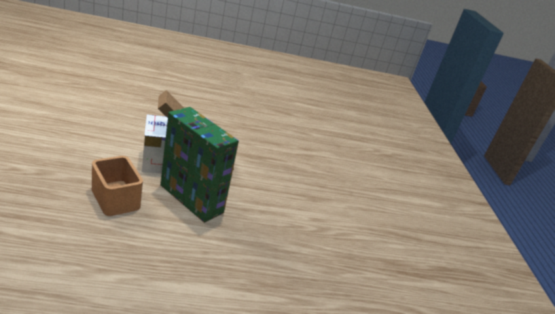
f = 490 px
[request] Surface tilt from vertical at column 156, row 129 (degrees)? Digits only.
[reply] 90
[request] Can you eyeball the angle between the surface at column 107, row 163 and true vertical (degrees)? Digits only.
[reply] 0
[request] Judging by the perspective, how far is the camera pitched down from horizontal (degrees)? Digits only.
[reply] 32
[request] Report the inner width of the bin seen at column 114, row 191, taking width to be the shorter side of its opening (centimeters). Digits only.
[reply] 4.4
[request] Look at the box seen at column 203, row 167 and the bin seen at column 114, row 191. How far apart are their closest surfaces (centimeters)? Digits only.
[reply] 4.4
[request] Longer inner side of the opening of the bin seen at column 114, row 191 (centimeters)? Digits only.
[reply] 6.2
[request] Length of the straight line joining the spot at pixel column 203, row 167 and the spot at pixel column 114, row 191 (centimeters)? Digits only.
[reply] 12.1
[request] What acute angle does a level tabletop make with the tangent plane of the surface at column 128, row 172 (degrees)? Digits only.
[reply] 90
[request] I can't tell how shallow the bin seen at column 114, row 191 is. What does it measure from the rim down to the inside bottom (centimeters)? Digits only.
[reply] 4.3
